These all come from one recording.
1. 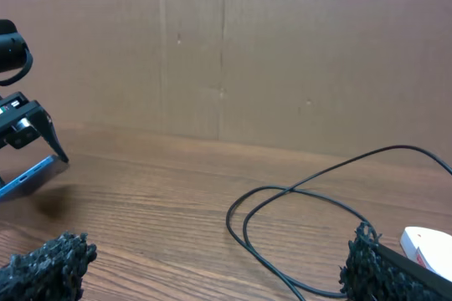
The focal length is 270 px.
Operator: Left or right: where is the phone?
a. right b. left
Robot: b
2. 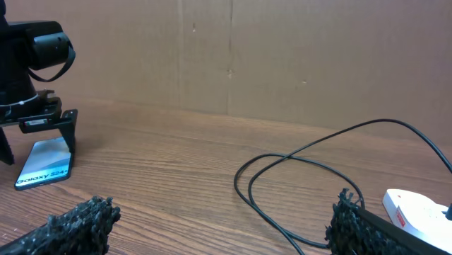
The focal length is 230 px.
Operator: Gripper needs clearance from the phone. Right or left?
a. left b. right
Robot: b
